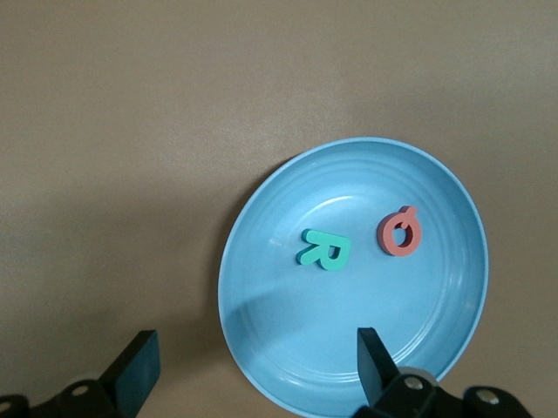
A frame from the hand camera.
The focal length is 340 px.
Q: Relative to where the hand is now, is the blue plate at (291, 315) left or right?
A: Right.
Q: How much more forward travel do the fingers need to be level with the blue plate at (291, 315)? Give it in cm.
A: Looks like 7.4 centimeters.
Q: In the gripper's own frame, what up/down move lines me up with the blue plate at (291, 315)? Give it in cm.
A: Move 2.4 centimeters down.
